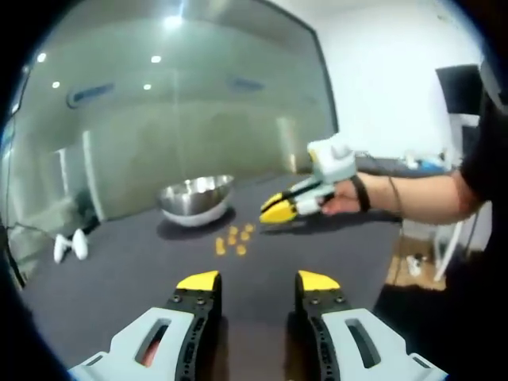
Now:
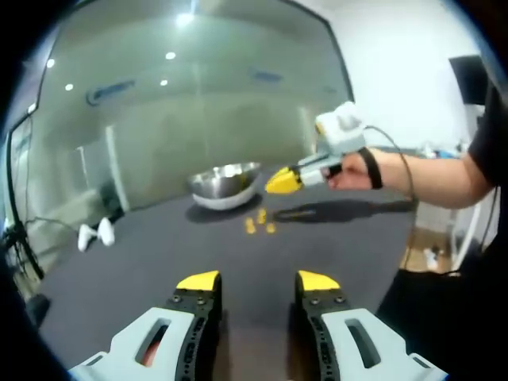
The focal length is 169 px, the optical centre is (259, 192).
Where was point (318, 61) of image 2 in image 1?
[301, 71]
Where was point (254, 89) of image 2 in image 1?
[233, 98]
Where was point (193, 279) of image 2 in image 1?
on the gripper
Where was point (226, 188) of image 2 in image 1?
[197, 204]
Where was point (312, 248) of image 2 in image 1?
[284, 274]
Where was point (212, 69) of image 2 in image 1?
[192, 76]
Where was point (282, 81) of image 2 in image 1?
[263, 90]
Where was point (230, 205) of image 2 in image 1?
[201, 221]
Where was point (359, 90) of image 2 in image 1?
[341, 99]
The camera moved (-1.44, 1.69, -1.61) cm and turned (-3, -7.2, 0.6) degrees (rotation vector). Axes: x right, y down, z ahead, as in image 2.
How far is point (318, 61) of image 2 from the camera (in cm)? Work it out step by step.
In image 1: (301, 71)
Lens distortion: too large to triangulate
Depth ≈ 93.0 cm
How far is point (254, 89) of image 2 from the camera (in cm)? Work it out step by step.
In image 1: (233, 98)
Lens distortion: too large to triangulate
Depth ≈ 74.0 cm
